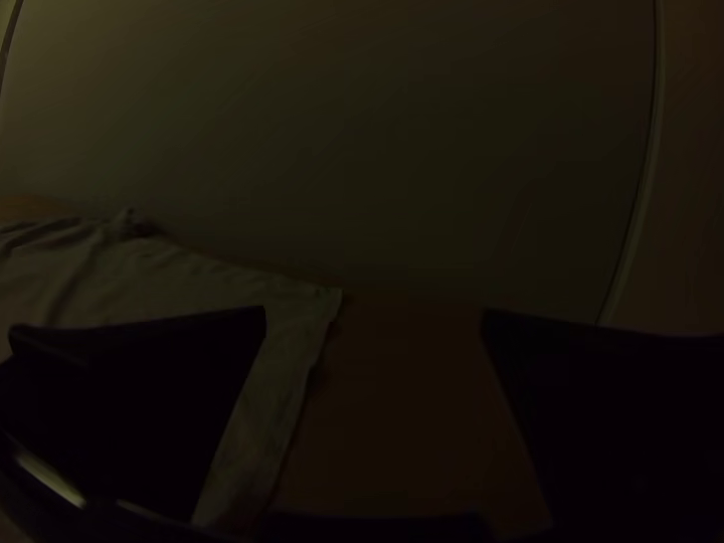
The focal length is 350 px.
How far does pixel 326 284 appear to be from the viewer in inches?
21.45

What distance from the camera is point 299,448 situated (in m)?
0.228

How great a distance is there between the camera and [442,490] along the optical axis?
209 mm

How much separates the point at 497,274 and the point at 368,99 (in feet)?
1.255

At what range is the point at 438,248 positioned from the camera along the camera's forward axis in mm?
589

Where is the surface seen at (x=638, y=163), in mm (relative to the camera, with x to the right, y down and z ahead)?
(564, -202, 513)

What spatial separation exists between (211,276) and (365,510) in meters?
0.385

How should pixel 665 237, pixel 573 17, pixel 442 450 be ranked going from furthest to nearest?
pixel 665 237
pixel 573 17
pixel 442 450

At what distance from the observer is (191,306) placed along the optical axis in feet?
1.230

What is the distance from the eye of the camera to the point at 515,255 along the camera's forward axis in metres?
0.587

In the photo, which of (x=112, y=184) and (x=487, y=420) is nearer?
(x=487, y=420)

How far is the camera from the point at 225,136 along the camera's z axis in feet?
1.784

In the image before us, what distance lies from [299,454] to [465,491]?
12.3 cm

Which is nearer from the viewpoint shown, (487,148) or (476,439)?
(476,439)

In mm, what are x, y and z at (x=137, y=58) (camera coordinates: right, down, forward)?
(-472, -415, 495)

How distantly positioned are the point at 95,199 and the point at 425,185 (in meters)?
0.710

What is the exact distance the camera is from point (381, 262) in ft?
1.969

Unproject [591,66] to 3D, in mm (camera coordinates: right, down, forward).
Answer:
(434, -372, 457)

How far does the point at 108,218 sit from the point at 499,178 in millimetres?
800

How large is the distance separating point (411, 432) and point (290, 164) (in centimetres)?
45.7

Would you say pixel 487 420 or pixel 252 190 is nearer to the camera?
pixel 487 420

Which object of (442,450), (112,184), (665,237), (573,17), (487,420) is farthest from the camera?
(112,184)

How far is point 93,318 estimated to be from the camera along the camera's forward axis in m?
0.283
